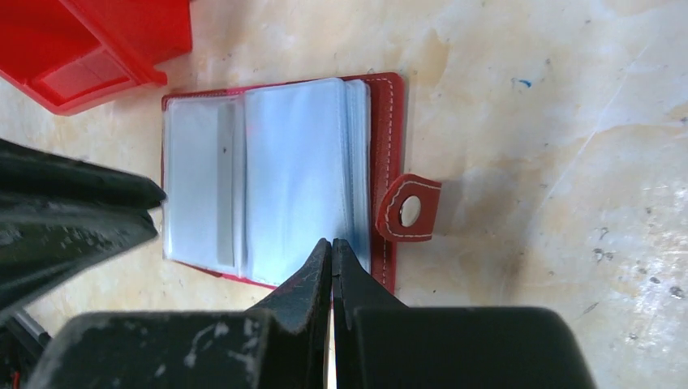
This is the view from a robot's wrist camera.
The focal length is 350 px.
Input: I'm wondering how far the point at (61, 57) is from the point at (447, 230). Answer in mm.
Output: 269 mm
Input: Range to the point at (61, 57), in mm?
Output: 231 mm
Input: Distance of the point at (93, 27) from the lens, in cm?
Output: 15.4 cm
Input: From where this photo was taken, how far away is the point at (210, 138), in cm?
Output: 19.3 cm
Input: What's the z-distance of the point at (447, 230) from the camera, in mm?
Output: 136 mm
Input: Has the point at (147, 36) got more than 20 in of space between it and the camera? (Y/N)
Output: N
